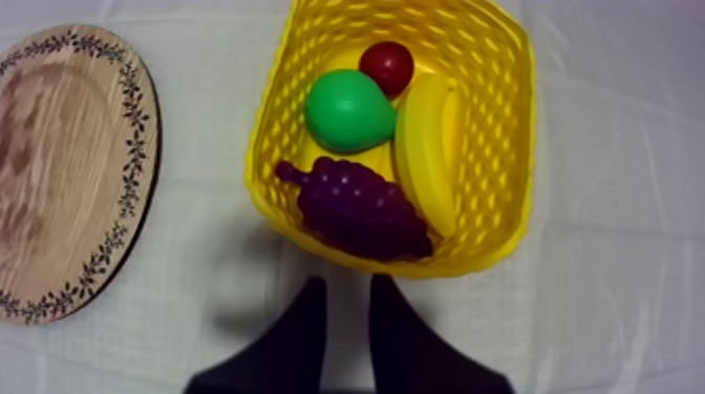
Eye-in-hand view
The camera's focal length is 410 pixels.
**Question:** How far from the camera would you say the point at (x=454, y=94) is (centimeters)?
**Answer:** Around 35.7 centimeters.

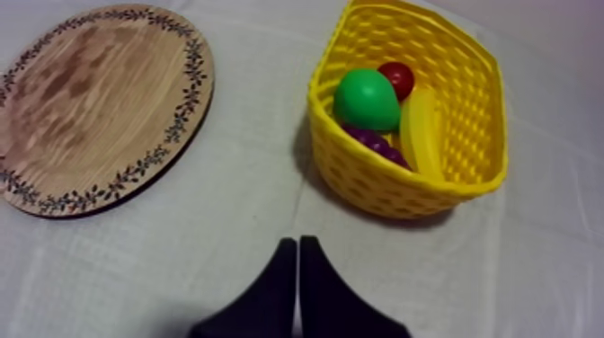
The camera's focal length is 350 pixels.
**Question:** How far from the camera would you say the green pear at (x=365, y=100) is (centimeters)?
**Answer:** Around 32.6 centimeters.

